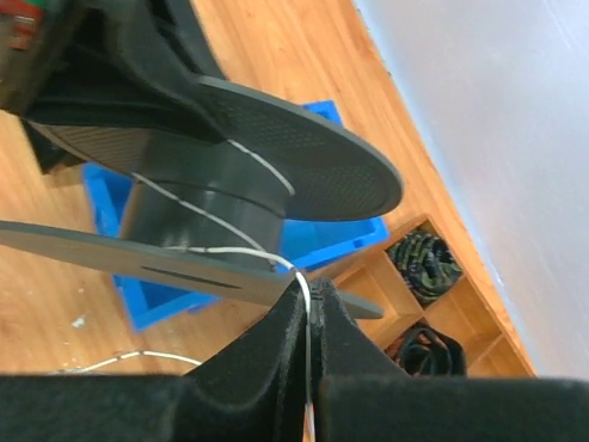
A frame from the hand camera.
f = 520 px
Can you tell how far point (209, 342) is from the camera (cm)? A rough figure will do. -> Approximately 52 cm.
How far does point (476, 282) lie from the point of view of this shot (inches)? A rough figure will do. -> 24 in from the camera.
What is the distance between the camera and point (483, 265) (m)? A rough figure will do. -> Roughly 0.68 m.
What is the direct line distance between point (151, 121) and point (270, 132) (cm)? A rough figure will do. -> Roughly 5 cm in a straight line.
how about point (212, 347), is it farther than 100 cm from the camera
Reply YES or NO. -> NO
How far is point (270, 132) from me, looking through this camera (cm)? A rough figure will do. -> About 22 cm.
